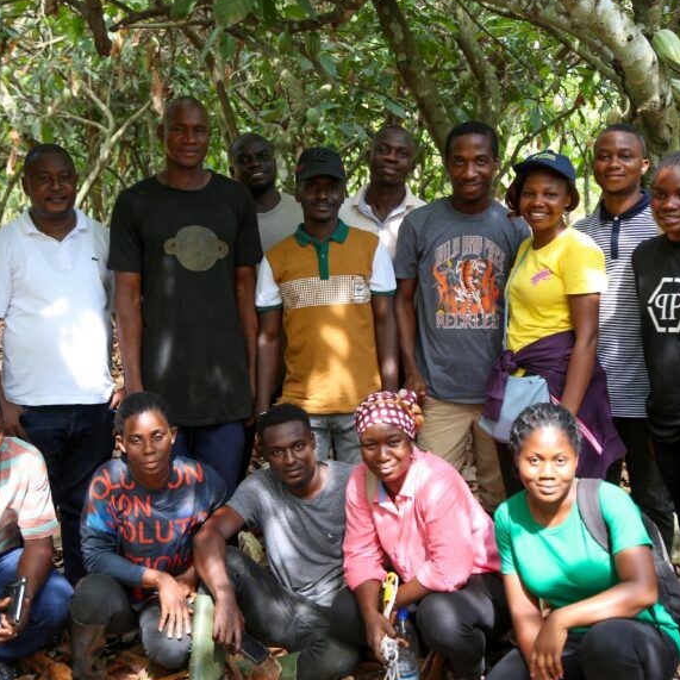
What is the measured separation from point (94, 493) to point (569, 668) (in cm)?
189

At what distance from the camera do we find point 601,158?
3.52m

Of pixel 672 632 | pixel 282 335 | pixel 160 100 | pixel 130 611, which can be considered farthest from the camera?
pixel 160 100

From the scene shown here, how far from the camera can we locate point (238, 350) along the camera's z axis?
3935 millimetres

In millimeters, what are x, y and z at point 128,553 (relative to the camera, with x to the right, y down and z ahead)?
(-854, 859, 3624)

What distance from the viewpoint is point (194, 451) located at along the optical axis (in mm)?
4019

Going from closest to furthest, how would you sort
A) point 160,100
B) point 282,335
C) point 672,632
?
point 672,632 < point 282,335 < point 160,100

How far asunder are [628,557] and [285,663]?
1.39m

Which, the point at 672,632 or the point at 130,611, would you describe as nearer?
the point at 672,632

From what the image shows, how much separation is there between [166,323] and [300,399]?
0.66 metres

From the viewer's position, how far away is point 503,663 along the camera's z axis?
9.90ft

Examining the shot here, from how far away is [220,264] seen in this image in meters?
3.87

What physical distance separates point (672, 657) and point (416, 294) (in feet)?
6.05

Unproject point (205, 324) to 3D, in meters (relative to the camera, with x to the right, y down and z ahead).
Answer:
(-0.58, -0.07, 3.85)

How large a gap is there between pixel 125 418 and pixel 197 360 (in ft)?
1.59

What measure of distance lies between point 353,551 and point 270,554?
15.5 inches

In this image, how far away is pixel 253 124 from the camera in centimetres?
941

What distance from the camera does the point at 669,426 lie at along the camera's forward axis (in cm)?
332

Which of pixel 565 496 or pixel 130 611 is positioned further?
pixel 130 611

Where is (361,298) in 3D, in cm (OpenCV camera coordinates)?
(9, -18, 394)

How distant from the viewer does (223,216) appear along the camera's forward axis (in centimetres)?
388

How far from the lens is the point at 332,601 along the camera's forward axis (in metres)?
3.50

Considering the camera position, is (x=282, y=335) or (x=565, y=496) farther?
(x=282, y=335)
